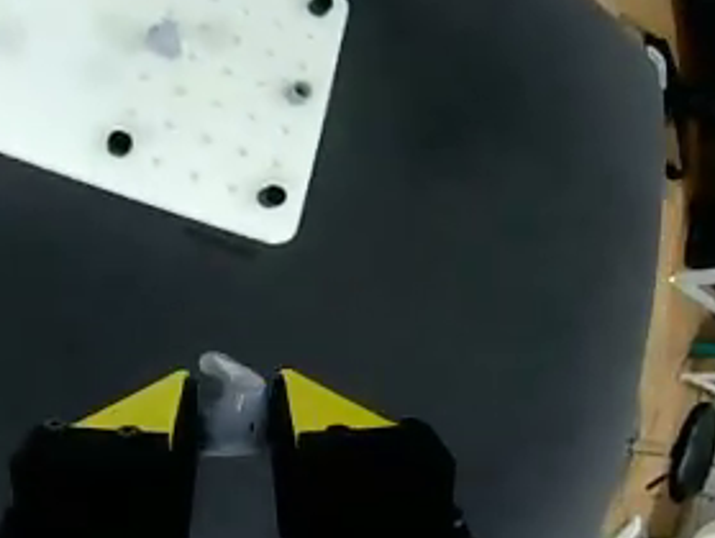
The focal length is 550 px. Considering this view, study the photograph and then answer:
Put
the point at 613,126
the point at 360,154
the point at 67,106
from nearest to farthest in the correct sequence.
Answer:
the point at 67,106 → the point at 360,154 → the point at 613,126

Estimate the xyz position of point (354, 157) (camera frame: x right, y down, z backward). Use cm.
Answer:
(-0.1, -6.4, -30.7)

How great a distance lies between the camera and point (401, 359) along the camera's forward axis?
0.318 m

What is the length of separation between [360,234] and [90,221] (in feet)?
0.479

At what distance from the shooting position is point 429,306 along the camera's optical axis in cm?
32.9

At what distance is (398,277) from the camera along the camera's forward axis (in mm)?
319

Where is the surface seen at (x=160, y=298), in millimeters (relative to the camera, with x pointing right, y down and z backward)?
(-94, 16, -251)

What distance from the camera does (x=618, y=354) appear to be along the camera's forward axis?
17.05 inches

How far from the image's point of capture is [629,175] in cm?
45.5

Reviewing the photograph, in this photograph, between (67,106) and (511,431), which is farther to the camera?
(511,431)

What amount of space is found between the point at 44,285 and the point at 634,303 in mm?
456

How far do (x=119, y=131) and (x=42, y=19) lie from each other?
77mm

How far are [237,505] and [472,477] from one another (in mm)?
161

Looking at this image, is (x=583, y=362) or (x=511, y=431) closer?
(x=511, y=431)

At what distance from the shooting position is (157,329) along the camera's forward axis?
0.820 ft

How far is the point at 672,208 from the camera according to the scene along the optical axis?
205.7 cm

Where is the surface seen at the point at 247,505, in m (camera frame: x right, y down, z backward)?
(-0.053, 0.130, -0.270)

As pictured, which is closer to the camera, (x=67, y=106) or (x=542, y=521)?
(x=67, y=106)

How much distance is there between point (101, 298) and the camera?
237mm

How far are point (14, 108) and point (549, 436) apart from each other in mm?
409

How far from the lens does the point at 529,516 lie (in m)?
0.375

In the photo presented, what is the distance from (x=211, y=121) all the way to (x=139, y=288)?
0.300ft

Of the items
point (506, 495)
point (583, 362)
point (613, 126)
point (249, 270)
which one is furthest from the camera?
point (613, 126)
